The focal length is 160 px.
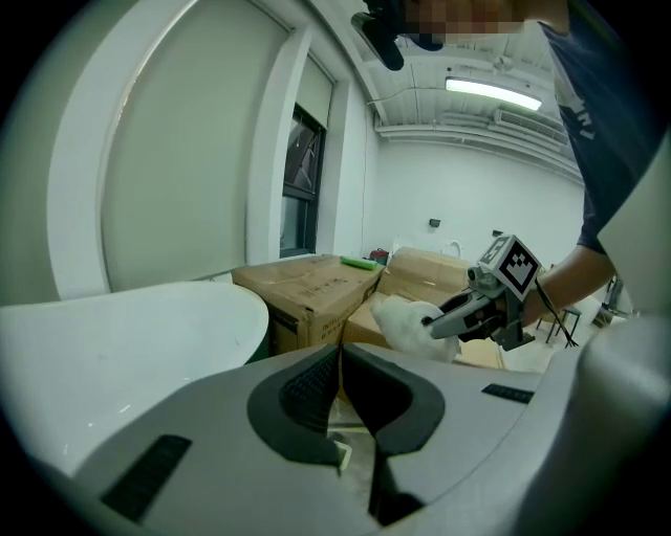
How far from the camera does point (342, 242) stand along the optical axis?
1.86 metres

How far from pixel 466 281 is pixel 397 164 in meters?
2.65

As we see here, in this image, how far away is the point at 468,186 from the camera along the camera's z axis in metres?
2.06

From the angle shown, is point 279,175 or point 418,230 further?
point 418,230

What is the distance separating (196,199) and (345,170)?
1435 millimetres

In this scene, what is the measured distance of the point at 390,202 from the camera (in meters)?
2.62

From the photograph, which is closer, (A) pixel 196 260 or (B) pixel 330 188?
(A) pixel 196 260

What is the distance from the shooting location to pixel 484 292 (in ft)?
0.58

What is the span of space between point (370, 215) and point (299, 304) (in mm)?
2492

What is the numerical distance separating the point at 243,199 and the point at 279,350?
86.1 cm

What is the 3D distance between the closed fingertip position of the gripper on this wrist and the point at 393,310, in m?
0.11

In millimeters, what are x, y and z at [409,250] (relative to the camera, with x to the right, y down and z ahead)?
(416, -100, 877)

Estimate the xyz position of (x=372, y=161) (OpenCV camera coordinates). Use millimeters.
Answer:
(554, -1706, 2233)

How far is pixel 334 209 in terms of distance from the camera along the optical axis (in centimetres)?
158.6

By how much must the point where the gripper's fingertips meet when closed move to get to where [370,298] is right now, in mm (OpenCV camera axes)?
(133, 82, 560)

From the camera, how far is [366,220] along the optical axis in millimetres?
2462

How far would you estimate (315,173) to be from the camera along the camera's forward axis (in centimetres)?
153.8

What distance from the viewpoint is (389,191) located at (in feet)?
8.47

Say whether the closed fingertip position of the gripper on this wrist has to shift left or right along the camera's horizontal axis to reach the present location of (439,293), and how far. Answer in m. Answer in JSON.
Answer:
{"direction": "right", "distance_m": 0.475}

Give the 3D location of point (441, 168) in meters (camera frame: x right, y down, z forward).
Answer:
(1.782, -1.721, 2.168)

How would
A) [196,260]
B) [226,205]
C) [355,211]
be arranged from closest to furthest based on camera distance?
[196,260] → [226,205] → [355,211]

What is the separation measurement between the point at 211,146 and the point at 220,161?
0.10 meters

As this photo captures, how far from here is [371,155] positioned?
2149 mm

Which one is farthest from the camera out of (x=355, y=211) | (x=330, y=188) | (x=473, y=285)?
(x=355, y=211)

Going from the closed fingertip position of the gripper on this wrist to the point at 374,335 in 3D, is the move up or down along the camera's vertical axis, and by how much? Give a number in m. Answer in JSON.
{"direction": "down", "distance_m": 0.155}

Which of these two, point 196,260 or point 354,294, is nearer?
point 354,294

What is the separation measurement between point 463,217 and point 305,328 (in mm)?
3034
